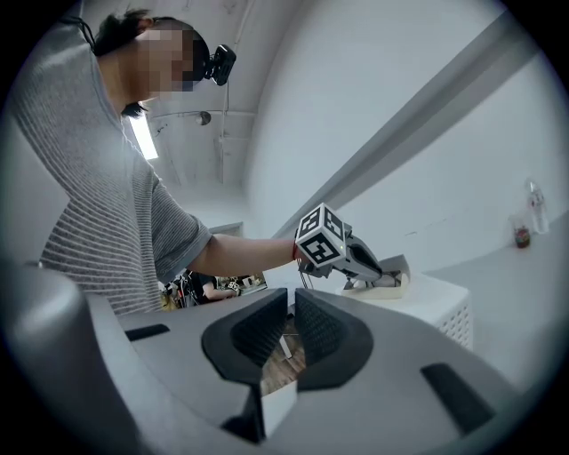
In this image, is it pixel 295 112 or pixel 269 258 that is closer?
pixel 269 258

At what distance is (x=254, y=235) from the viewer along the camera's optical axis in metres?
3.180

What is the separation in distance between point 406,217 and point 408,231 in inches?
3.04

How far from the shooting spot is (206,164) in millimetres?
2408

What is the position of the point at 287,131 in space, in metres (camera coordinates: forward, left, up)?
(1.097, -0.018, 0.866)

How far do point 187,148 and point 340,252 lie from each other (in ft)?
9.165

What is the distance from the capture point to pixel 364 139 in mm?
534

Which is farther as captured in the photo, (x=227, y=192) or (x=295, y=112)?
(x=227, y=192)

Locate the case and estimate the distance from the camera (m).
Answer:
[396, 287], 0.218 m

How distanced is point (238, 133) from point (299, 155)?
1.511m

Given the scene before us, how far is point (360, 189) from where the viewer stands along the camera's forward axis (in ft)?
2.526

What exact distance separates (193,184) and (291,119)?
2.820 metres

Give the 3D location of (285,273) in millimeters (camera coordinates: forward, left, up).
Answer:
(2295, -4, -857)

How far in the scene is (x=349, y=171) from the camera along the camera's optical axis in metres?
0.777

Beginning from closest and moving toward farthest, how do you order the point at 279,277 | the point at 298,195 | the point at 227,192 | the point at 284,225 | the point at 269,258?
the point at 269,258
the point at 298,195
the point at 284,225
the point at 279,277
the point at 227,192

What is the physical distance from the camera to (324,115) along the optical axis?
0.698 metres

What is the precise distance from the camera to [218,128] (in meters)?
1.729

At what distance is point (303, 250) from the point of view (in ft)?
0.773
